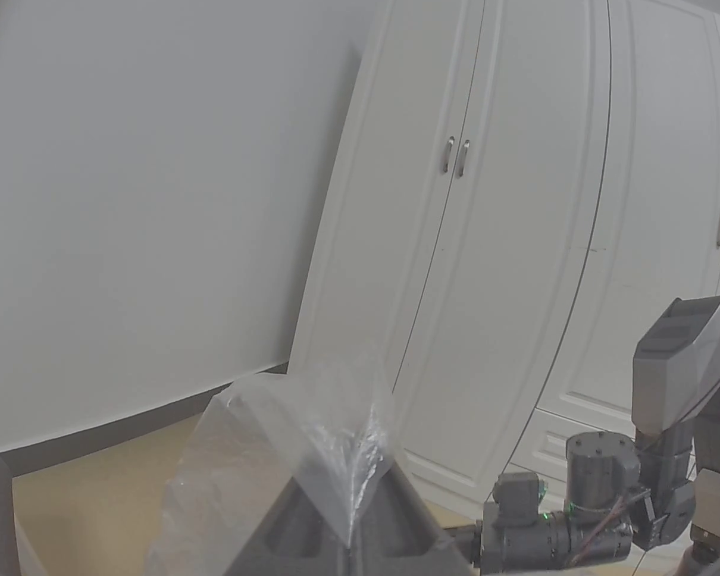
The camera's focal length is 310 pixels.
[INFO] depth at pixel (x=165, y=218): 0.717 m
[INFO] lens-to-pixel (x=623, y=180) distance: 0.620 m
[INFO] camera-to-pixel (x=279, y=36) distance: 0.800 m
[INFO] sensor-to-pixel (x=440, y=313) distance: 0.856 m
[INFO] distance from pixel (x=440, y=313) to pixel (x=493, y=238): 0.253 m
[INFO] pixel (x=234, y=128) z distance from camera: 0.811 m
